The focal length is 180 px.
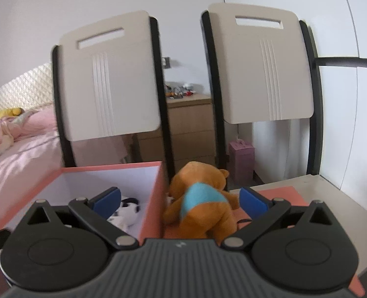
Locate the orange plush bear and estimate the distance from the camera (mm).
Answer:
(201,203), 273 mm

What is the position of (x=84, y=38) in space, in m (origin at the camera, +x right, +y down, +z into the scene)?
(-0.276, -0.310, 0.391)

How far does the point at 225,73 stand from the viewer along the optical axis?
41.1cm

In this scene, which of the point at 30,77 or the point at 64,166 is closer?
the point at 64,166

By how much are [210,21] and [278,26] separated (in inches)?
8.41

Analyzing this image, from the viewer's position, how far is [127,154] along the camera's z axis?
1.00 metres

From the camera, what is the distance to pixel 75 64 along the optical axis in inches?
16.01

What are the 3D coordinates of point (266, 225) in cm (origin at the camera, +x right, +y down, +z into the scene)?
(3.5, 3.2, 6.6)

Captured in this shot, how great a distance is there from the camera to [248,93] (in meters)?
0.42

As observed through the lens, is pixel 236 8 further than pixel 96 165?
No

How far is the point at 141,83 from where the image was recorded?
42.6 centimetres

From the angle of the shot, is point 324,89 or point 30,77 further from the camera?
point 30,77

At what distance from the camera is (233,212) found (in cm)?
34.7

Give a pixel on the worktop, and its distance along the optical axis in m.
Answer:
[331, 197], 0.348 m

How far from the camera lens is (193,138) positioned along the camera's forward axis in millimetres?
946

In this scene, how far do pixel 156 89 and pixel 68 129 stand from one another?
0.28 m

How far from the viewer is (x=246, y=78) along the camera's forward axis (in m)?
0.41

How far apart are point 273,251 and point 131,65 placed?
46.6 cm

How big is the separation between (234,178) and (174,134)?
522mm

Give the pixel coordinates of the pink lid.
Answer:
(279, 195)
